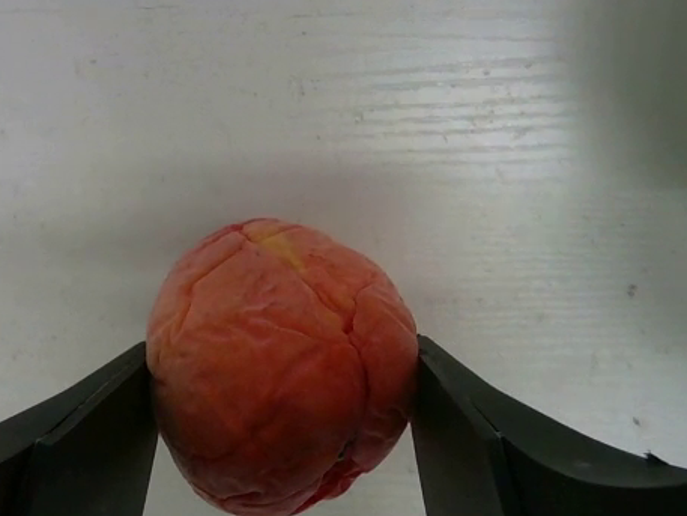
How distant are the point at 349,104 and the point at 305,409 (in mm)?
97

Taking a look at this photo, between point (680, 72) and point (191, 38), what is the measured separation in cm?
13.8

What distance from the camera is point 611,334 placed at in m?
0.179

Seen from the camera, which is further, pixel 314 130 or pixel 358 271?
pixel 314 130

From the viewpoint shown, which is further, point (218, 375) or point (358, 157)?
point (358, 157)

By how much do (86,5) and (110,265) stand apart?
0.261 feet

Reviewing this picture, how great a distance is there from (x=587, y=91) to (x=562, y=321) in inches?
2.60

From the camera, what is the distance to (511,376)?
0.599 ft

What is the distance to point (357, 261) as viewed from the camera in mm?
133

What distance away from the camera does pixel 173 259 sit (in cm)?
18.4

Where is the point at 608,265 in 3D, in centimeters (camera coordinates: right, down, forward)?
(7.7, 0.2, 17.6)

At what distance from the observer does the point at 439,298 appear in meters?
0.181

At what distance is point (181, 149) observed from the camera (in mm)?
179

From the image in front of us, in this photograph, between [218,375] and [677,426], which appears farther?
[677,426]

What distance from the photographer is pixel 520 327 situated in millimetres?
180

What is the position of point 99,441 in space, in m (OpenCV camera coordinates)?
(-0.043, 0.032, 0.099)

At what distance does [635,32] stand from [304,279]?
0.388 feet

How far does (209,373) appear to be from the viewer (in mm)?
114

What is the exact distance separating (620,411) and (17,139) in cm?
20.6

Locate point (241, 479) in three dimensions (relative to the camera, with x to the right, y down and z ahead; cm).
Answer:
(-2.0, 4.4, 11.5)

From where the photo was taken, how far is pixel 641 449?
0.602 ft
